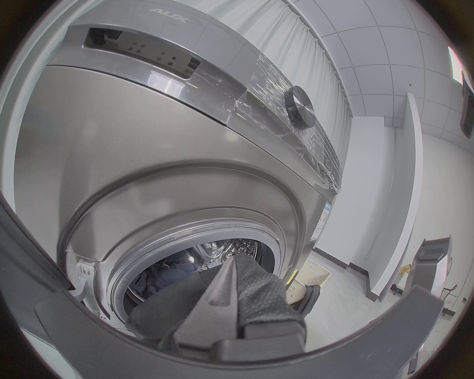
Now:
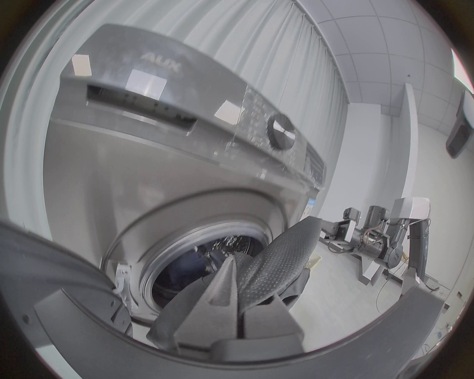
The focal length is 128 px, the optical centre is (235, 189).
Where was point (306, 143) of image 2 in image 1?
[324, 134]
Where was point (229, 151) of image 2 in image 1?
[239, 111]
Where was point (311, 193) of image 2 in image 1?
[329, 195]
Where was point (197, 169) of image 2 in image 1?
[194, 127]
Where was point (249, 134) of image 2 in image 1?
[264, 96]
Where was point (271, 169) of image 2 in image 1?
[289, 150]
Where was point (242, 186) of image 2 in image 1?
[254, 166]
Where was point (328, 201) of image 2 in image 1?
[334, 215]
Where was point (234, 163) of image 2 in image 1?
[244, 129]
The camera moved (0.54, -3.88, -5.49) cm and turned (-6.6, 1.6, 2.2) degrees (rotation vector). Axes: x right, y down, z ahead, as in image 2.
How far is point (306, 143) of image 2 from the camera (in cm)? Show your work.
In image 1: (324, 134)
Lens distortion: too large to triangulate
Depth ~ 26.2 cm
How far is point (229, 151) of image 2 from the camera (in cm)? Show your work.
In image 1: (239, 111)
Lens distortion: too large to triangulate
Depth ~ 15.7 cm
